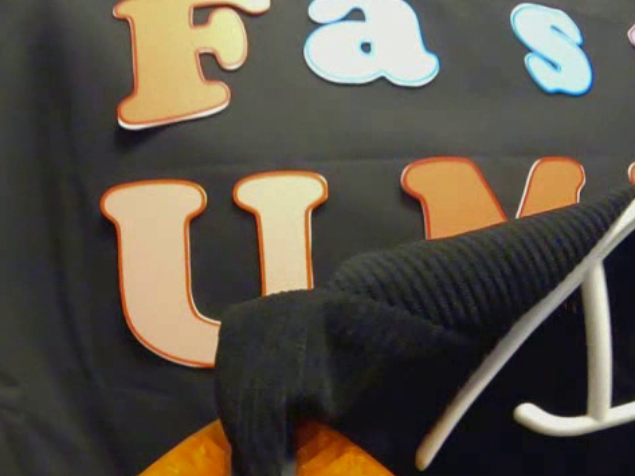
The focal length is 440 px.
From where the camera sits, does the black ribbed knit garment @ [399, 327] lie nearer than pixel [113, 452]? yes
